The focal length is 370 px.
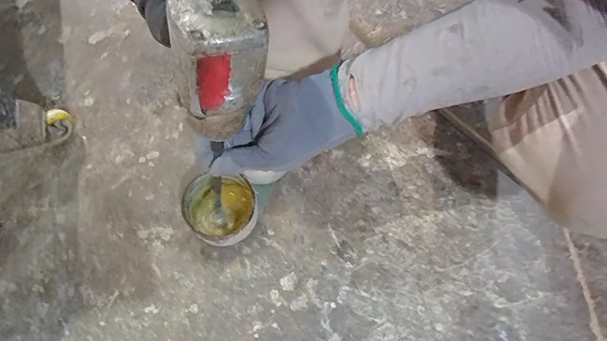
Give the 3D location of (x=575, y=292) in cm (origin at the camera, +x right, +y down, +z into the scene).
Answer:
(32.2, 14.5, 46.1)

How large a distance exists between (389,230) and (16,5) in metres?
0.636

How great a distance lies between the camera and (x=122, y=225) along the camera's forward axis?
0.440 m

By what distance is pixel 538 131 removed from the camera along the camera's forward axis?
1.102 feet

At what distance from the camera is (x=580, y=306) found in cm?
45.7

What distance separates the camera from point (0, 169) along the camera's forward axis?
45.2cm

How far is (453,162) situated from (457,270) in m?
0.139

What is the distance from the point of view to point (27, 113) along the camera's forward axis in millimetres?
394

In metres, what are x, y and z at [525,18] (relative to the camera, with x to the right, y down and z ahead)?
(0.149, -0.103, 0.260)

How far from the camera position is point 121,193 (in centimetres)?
45.2

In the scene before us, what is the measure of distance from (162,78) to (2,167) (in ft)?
0.763

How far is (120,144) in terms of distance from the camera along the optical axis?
473 mm

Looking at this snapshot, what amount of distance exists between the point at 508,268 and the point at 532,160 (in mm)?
177

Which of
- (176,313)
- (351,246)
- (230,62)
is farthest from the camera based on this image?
(351,246)

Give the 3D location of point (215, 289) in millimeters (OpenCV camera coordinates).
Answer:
(-103, 139, 425)

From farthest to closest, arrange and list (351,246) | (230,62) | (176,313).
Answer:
(351,246), (176,313), (230,62)

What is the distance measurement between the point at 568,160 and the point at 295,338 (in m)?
0.317

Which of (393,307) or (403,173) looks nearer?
(393,307)

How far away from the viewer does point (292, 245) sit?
1.478 feet

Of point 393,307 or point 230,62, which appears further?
point 393,307

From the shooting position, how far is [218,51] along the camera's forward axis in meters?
0.202

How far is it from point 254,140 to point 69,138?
0.291m

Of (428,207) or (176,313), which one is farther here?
(428,207)
